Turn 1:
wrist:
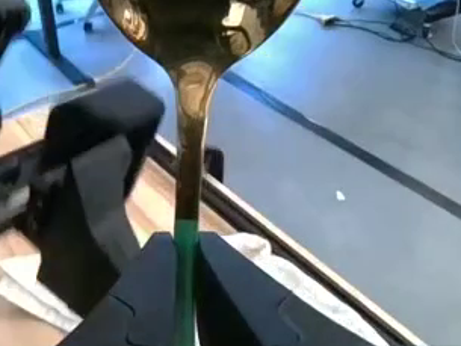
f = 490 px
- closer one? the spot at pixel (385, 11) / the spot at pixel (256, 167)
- The spot at pixel (256, 167)
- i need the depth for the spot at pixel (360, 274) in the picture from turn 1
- 1.71 m
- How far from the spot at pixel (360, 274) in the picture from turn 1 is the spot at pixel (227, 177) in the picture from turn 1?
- 0.63 m
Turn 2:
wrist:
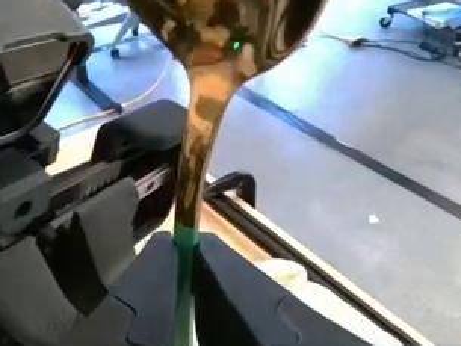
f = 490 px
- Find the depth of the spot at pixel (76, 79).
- 2.94 m
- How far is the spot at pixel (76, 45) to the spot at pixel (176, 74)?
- 2.95 m
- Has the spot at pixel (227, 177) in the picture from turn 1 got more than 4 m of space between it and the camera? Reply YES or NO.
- NO
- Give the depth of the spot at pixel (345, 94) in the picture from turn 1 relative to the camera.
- 2.62 m
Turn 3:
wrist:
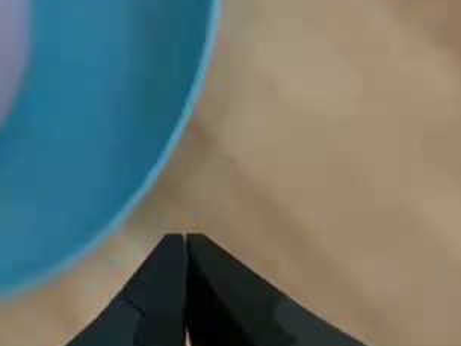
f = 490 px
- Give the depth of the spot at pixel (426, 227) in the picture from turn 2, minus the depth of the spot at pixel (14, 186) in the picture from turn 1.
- 1.81 m
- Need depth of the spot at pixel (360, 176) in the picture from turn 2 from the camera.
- 2.21 m
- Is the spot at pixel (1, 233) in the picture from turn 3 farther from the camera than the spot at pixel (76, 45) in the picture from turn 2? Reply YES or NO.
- YES
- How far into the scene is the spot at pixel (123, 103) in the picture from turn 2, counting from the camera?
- 2.71 m
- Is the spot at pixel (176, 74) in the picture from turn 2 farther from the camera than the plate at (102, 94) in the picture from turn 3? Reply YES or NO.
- YES
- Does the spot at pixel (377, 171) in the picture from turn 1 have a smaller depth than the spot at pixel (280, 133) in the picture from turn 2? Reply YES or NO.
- YES
